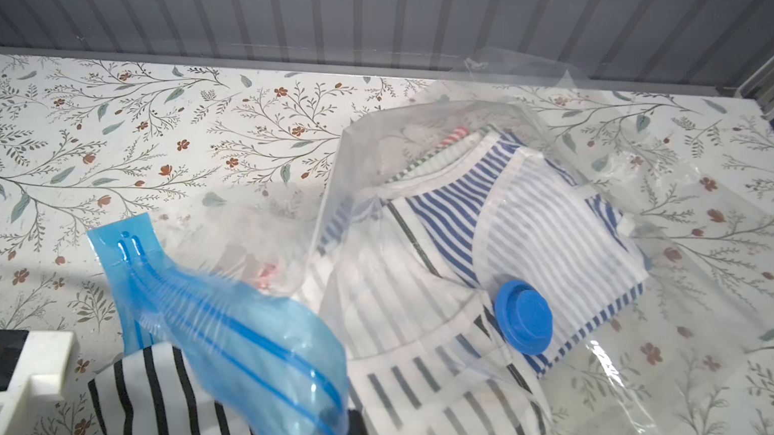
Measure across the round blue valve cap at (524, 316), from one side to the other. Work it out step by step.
Physical size ≈ 3.8 cm
Edges: (505, 336), (543, 298)
Size in the image = √((543 - 505)² + (336 - 298)²) = 54 px
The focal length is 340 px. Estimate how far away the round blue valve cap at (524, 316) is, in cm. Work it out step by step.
Depth = focal length · physical size / size in the image = 340 · 3.8 / 54 = 23.9 cm
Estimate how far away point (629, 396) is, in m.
0.281
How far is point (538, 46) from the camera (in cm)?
45.4
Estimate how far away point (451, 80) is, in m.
0.467
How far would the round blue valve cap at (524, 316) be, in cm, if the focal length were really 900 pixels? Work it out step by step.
Depth = focal length · physical size / size in the image = 900 · 3.8 / 54 = 63.3 cm
